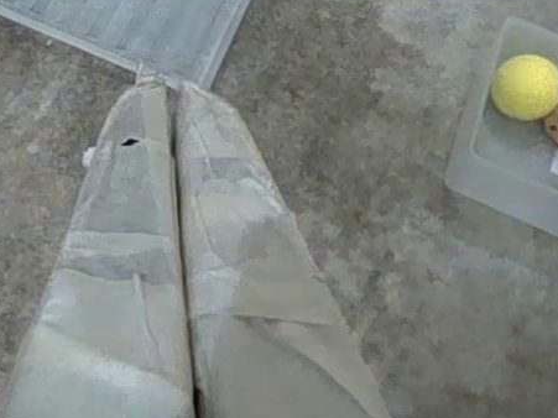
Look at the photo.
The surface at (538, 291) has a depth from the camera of 83.4 centimeters.
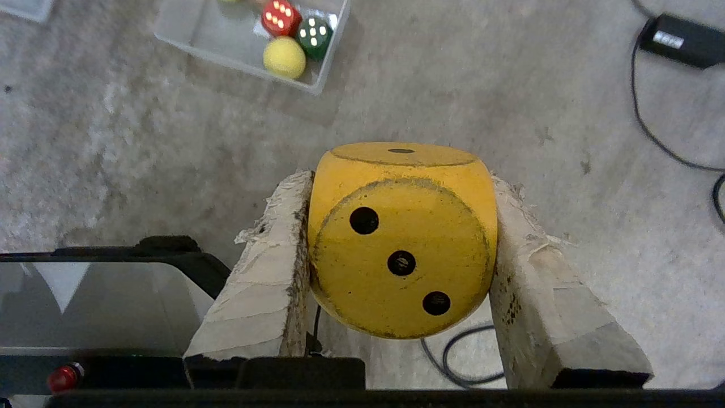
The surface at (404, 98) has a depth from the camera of 60.1 centimeters.
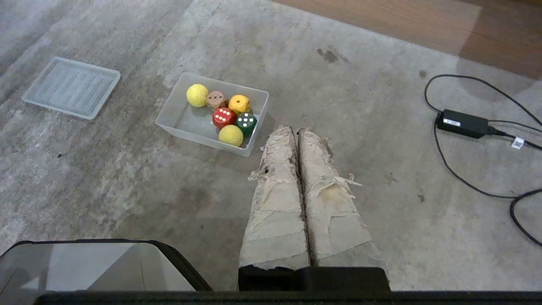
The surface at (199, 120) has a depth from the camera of 79.6 centimeters.
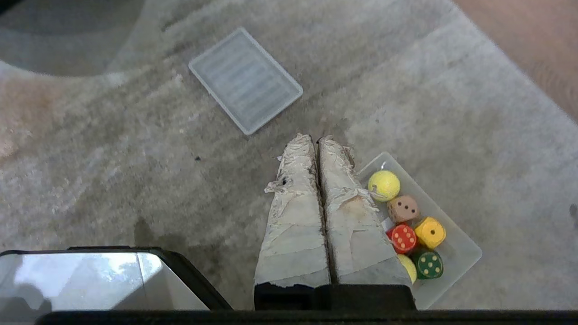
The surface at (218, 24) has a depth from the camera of 81.5 centimeters.
